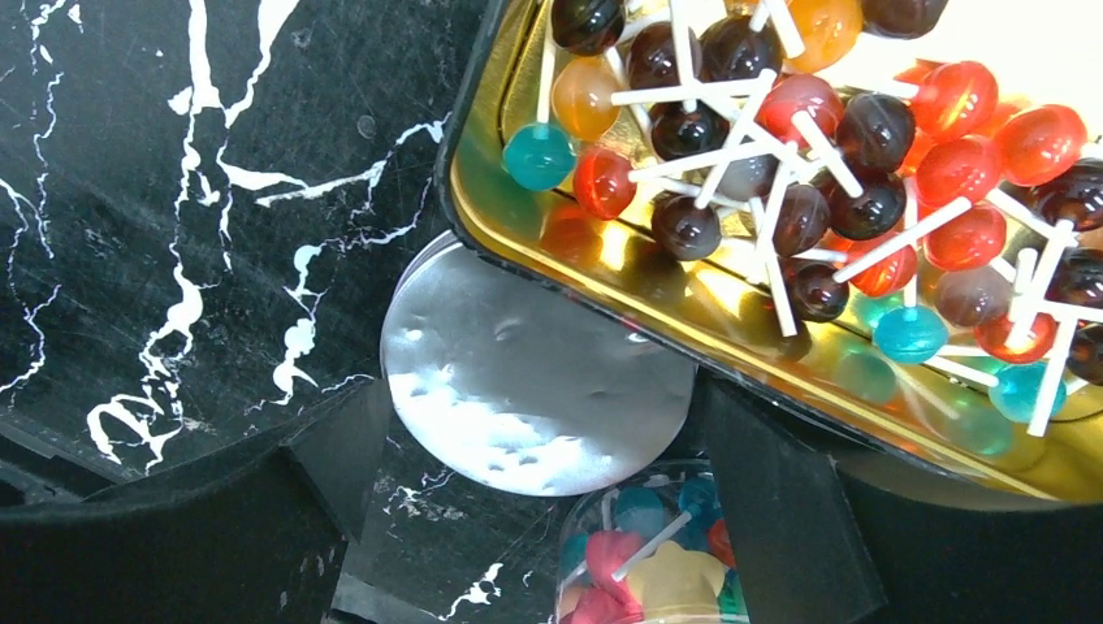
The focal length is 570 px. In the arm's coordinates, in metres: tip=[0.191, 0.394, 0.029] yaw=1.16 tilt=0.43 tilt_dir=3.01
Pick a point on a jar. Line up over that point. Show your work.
Jar: pixel (649, 572)
Spot straight below the gripper: (545, 389)
Gap right in the picture ≈ 0.029 m
Gap up in the picture ≈ -0.039 m
Picture right, in the arm's axes = (cos(yaw), sin(yaw)) = (cos(1.16), sin(1.16)) = (0.399, 0.917)
Picture up, in the arm's axes = (-sin(yaw), cos(yaw)) = (-0.917, 0.399)
Move = gap right * picture right + gap up * picture up = 0.029 * (0.399, 0.917) + (-0.039) * (-0.917, 0.399) = (0.047, 0.011) m
Target = tip + move = (0.191, 0.394) + (0.047, 0.011) = (0.238, 0.405) m
Length of the move = sqrt(0.047^2 + 0.011^2) = 0.048 m
Lined up before moving (within 0.02 m)? 0.048 >= 0.02, so no
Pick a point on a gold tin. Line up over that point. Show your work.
Gold tin: pixel (687, 302)
Spot straight below the gripper: (545, 389)
Gap right in the picture ≈ 0.031 m
Gap up in the picture ≈ 0.036 m
Picture right, in the arm's axes = (cos(yaw), sin(yaw)) = (cos(1.16), sin(1.16)) = (0.399, 0.917)
Picture up, in the arm's axes = (-sin(yaw), cos(yaw)) = (-0.917, 0.399)
Move = gap right * picture right + gap up * picture up = 0.031 * (0.399, 0.917) + 0.036 * (-0.917, 0.399) = (-0.021, 0.043) m
Target = tip + move = (0.191, 0.394) + (-0.021, 0.043) = (0.170, 0.437) m
Length of the move = sqrt((-0.021)^2 + 0.043^2) = 0.048 m
Lined up before moving (within 0.02 m)? 0.048 >= 0.02, so no
